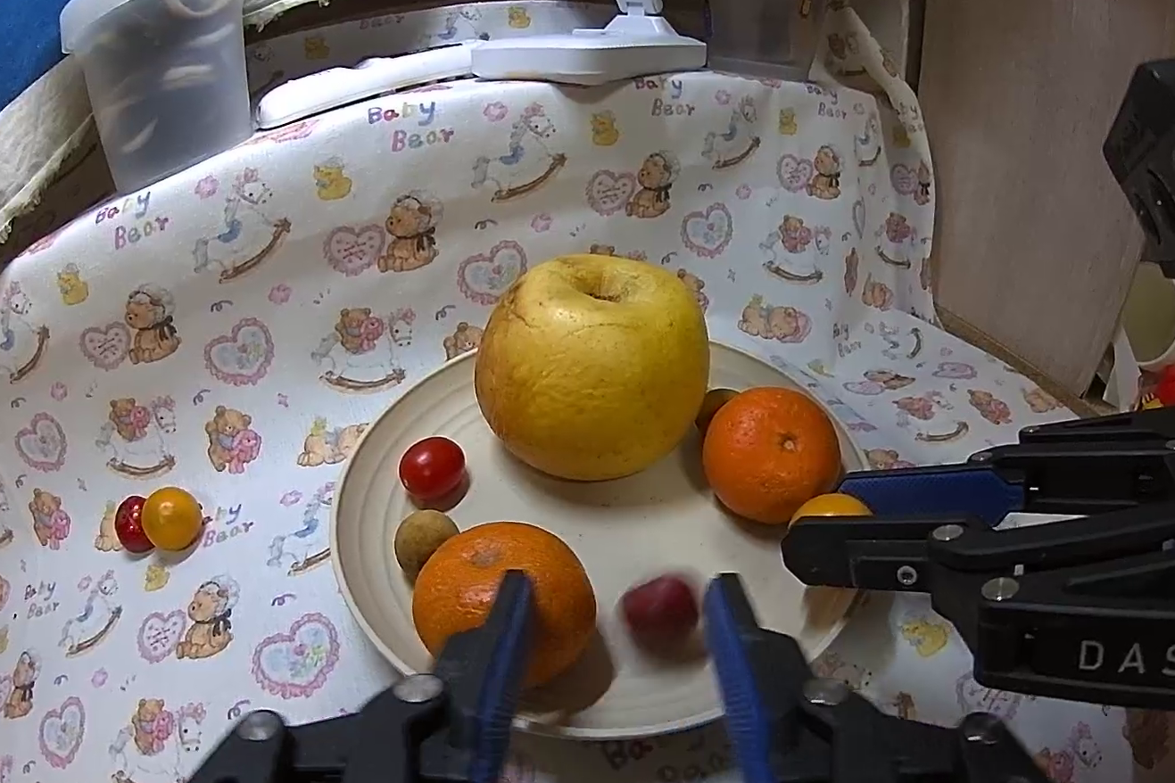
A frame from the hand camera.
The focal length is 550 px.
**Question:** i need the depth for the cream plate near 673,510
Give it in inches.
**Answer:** roughly 8.0 in

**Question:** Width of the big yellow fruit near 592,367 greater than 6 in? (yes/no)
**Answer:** no

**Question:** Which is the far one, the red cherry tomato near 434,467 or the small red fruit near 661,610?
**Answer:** the red cherry tomato

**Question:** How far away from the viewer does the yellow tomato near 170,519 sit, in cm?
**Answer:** roughly 17.9 cm

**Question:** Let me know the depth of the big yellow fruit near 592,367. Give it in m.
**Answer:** roughly 0.172 m

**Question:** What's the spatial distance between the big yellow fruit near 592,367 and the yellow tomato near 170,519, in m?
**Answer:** roughly 0.195 m

